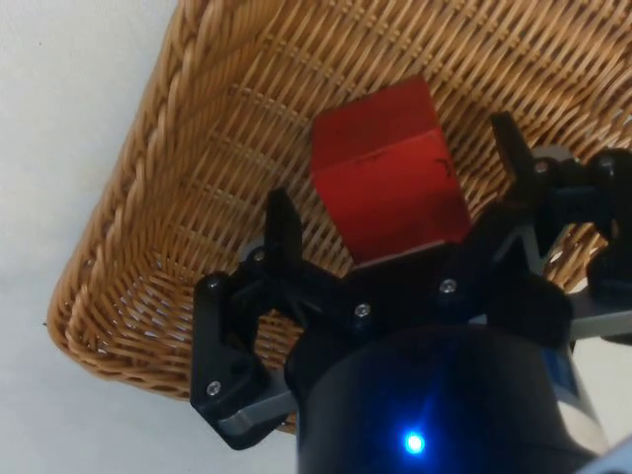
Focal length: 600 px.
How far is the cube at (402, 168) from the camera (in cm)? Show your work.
Real size ~ 4.8 cm
Endpoints: (320, 196), (449, 153)
Size in pixels = sqrt((449 - 320)**2 + (196 - 153)**2) = 136 px
Distance = focal length * real size / size in pixels = 600 * 4.8 / 136 = 21.2 cm
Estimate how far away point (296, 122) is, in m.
0.262
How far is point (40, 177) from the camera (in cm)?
29.9
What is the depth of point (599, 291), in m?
0.147
